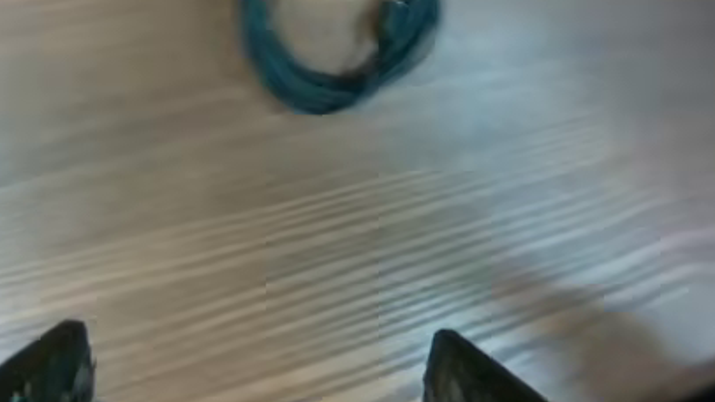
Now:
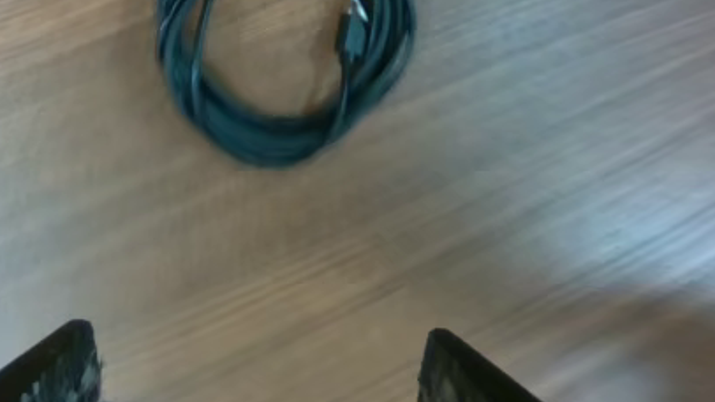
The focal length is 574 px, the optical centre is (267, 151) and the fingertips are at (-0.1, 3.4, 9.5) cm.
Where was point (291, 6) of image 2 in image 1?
out of view
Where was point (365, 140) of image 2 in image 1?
[381, 108]
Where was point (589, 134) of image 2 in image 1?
[554, 141]
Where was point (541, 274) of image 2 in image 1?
[499, 251]
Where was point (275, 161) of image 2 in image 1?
[308, 109]
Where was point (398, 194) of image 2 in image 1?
[402, 157]
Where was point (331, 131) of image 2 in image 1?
[361, 94]
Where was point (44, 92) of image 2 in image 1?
[133, 10]
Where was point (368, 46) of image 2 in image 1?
[402, 31]
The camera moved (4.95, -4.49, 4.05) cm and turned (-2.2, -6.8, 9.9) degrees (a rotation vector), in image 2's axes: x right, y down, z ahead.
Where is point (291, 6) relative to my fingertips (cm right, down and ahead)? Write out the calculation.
In image 1: out of view, so can't triangulate
Depth by eye: about 25.8 cm
Right of the camera = (x - centre x) * depth / focal length = (291 - 267) * 25.8 / 574 = 1.1 cm
Down from the camera = (y - centre y) * depth / focal length = (6 - 151) * 25.8 / 574 = -6.5 cm
From the fingertips = (right, down, depth) - fingertips = (1.1, -6.5, 25.8) - (-0.1, 3.4, 9.5) = (1.2, -9.9, 16.3) cm
Would closing now pinch that exact spot? no
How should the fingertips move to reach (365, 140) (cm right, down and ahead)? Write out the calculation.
In image 1: (381, 108)
Lens distortion: small
Corrected for the turn = (381, 108) rotated by (2.2, 6.8, -9.9) degrees = (443, 59)
Shift in y = 59 - 140 = -81 px
Pixels from centre = 59 - 151 = -92 px
Depth = (focal length * move down - pixels from centre * move ahead) / shift = (574 * (-4.49) - (-92) * 4.05) / (-81) = (-2577.26 - (-372.6)) / (-81) = -2204.66 / (-81) = 27.2 cm
Right of the camera = (x - centre x) * depth / focal length = (365 - 267) * 27.2 / 574 = 4.6 cm
Down from the camera = (y - centre y) * depth / focal length = (140 - 151) * 27.2 / 574 = -0.5 cm
From the fingertips = (right, down, depth) - fingertips = (4.6, -0.5, 27.2) - (-0.1, 3.4, 9.5) = (4.7, -3.9, 17.7) cm
Would closing now pinch that exact spot? no
